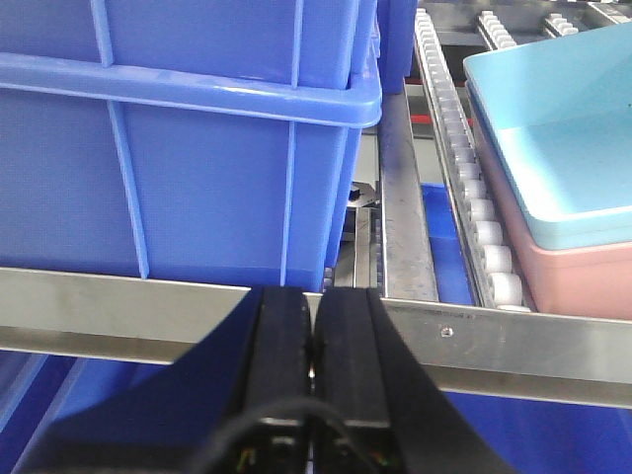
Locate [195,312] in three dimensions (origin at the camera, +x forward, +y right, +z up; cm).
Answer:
(36.8, -8.2, -7.4)

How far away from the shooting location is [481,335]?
35.3cm

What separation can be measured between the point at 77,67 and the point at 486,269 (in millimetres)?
311

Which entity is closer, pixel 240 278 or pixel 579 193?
pixel 240 278

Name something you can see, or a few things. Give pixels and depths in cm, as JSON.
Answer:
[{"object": "dark blue ribbed crate", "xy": [189, 138], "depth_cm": 28.6}]

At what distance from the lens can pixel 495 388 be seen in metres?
0.38

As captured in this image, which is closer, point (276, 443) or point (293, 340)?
point (276, 443)

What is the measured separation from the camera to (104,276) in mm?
357

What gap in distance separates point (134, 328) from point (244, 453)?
1.117 feet

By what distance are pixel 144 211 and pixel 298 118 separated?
0.13 m

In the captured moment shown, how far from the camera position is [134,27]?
251 millimetres

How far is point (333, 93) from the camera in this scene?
267 millimetres

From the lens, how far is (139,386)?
7.2 cm

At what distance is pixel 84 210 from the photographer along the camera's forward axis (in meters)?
0.32

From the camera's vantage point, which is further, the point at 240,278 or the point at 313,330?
the point at 240,278

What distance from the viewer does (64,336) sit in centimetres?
39.6

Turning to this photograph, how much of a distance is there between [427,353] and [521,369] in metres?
0.07

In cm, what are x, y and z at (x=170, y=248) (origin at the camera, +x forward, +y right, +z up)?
(34.3, -9.4, -2.4)
